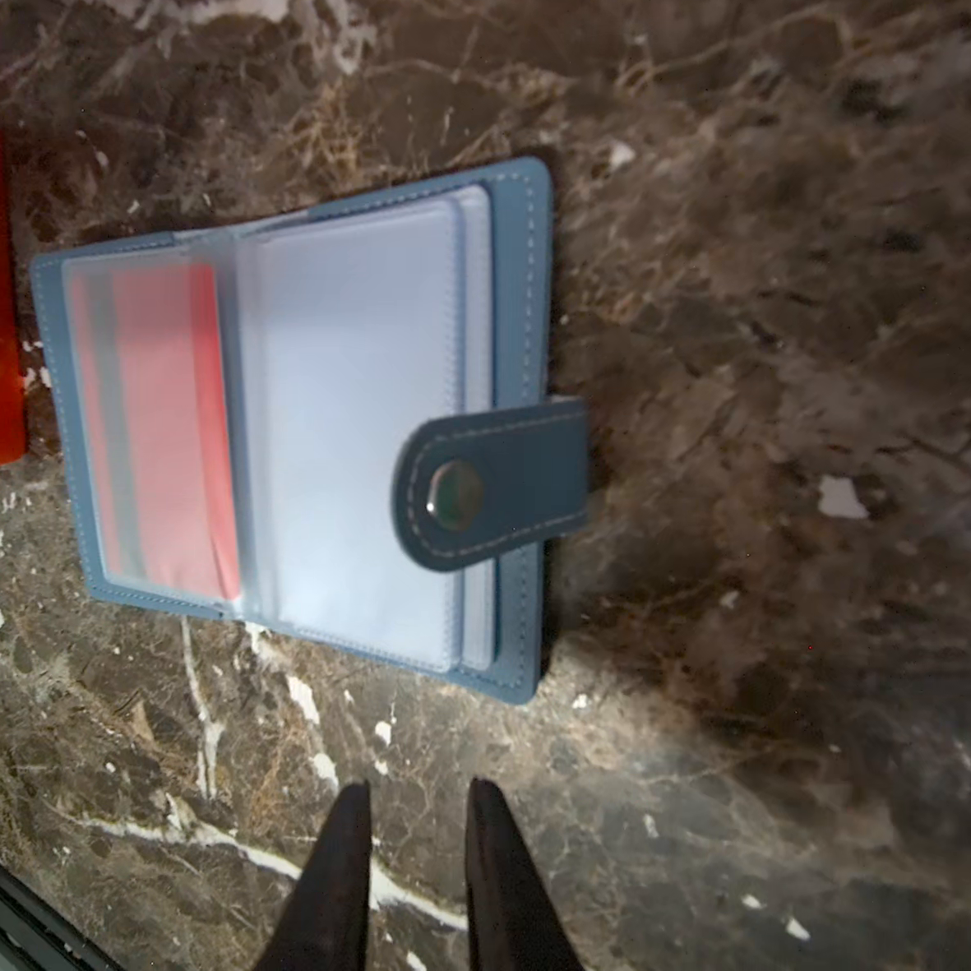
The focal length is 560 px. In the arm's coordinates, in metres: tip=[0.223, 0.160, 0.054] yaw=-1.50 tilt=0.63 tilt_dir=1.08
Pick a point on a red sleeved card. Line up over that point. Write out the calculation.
Red sleeved card: pixel (159, 421)
Spot straight below the gripper: (503, 699)
Error right in the image ≈ -0.098 m
Error up in the image ≈ 0.060 m
Image right, in the arm's axes = (cos(yaw), sin(yaw)) = (cos(-1.50), sin(-1.50)) = (0.071, -0.997)
Image up, in the arm's axes = (-sin(yaw), cos(yaw)) = (0.997, 0.071)
Move = error right · image right + error up · image up = -0.098 · (0.071, -0.997) + 0.060 · (0.997, 0.071) = (0.053, 0.102) m
Target = tip + move = (0.223, 0.160) + (0.053, 0.102) = (0.276, 0.262) m
Length of the move = √(0.053² + 0.102²) = 0.115 m
Lined up before the move (within 0.02 m)? 0.115 ≥ 0.02, so no
